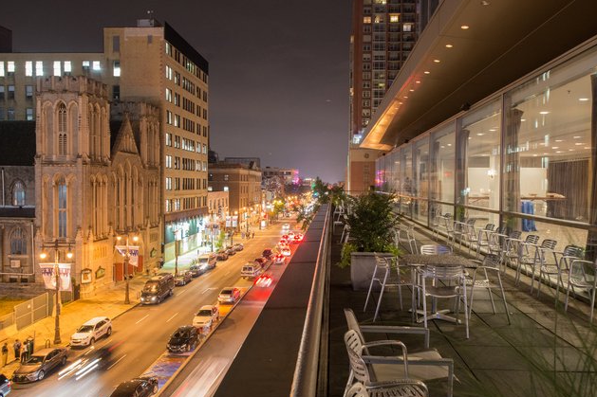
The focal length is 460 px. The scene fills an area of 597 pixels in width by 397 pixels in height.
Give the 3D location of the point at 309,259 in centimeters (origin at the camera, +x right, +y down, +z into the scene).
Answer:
(15, 77, 573)

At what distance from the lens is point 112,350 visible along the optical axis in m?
24.7

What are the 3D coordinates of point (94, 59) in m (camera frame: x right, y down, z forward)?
(-24.16, -16.53, 54.76)

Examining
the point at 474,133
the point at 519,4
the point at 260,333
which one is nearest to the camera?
the point at 260,333

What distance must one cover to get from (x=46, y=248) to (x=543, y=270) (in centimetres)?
3703

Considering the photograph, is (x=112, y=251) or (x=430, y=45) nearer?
(x=430, y=45)

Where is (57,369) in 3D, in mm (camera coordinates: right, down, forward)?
(-11653, 8270, 22279)

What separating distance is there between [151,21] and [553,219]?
52.1 meters

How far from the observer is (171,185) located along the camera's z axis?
5334cm

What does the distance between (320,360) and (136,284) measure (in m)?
41.2

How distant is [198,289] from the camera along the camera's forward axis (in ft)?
130

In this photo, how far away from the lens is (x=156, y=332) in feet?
91.2

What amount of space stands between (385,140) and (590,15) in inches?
1267

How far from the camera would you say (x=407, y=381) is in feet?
8.10

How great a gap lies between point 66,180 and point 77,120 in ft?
15.6

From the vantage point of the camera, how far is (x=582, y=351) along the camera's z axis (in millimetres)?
1580

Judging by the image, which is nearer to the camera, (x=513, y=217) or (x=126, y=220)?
(x=513, y=217)

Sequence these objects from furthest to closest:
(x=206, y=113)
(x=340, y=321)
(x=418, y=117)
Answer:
1. (x=206, y=113)
2. (x=418, y=117)
3. (x=340, y=321)

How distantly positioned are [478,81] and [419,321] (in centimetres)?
1074

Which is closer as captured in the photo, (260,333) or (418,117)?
(260,333)

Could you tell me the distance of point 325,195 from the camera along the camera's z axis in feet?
81.7

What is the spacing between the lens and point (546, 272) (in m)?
7.22

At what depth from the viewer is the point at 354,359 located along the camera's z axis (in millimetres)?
2557
